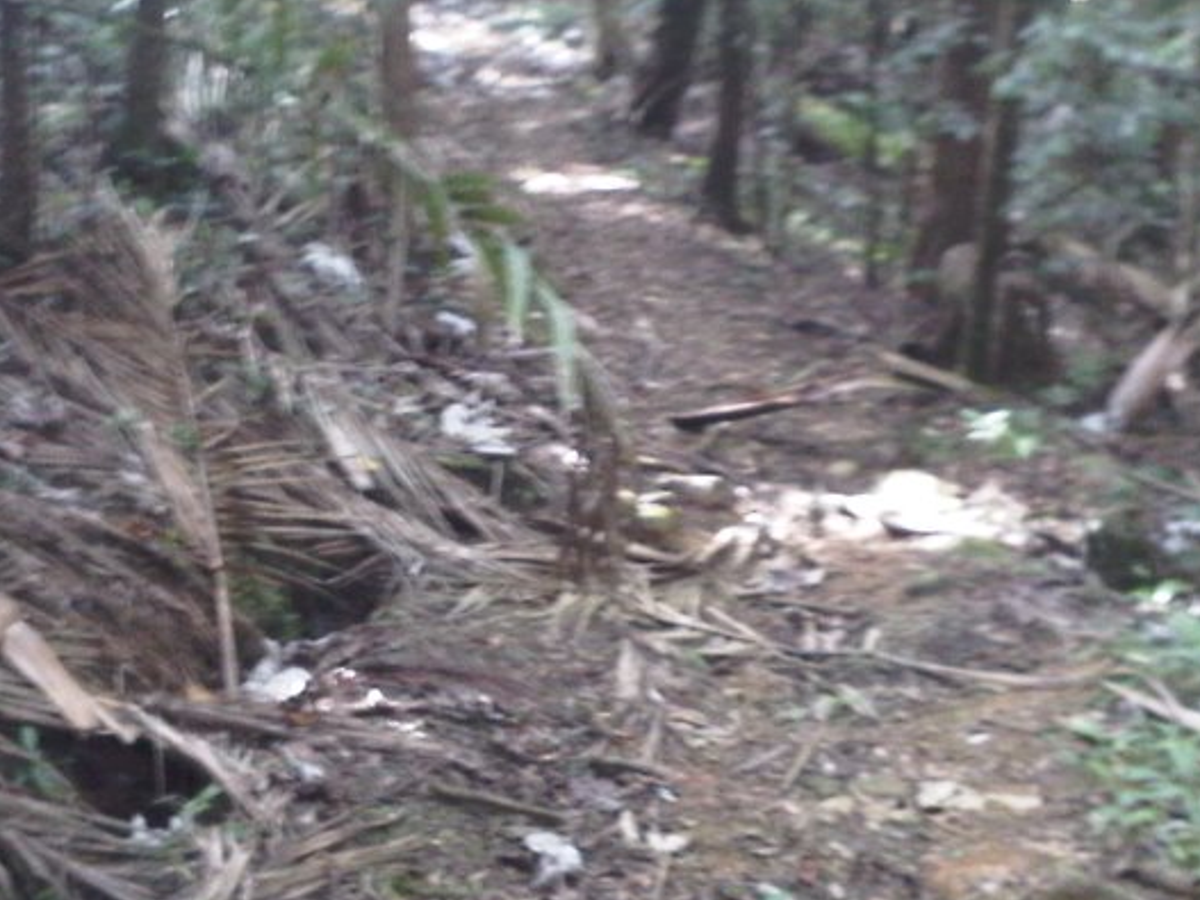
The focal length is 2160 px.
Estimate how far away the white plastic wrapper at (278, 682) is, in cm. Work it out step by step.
Opposite edges: (243, 681), (313, 681)
Real size: about 17.5 cm
Apparent size = 313 - 243 = 70 px
Depth = focal length * real size / apparent size = 2160 * 17.5 / 70 = 540.0 cm
